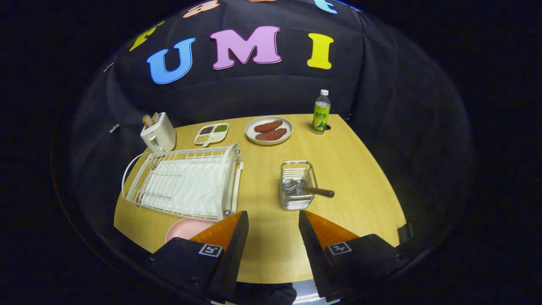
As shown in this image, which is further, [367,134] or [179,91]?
[367,134]

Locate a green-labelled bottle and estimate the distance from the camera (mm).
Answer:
[321,113], 480 mm

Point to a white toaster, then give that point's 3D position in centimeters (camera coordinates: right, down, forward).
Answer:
[159,133], at (-47.3, -11.5, 41.1)

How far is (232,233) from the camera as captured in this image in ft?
0.299

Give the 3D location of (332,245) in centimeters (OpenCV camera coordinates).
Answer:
(3.6, 6.3, 6.5)

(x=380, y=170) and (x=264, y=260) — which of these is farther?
(x=380, y=170)

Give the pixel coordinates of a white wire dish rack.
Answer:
(186, 182)

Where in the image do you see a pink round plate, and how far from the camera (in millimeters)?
[184,228], 258 millimeters

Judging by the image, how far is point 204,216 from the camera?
0.968 ft

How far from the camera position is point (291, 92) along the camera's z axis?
697 mm

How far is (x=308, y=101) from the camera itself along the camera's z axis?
2.486 feet

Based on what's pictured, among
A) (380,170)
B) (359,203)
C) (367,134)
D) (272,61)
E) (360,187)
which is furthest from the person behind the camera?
(367,134)

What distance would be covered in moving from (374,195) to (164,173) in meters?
0.726

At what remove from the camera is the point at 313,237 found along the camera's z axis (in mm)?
85

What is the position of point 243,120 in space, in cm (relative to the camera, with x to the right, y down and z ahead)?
(-15.7, -21.9, 66.4)

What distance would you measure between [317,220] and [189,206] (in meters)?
0.359

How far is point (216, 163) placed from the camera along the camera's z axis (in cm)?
43.5

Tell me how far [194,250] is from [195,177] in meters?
0.394

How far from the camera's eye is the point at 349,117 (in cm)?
91.8

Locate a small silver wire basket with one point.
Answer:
[297,184]

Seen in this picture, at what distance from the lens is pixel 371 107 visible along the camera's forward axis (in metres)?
0.701

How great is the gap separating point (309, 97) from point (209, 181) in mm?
734
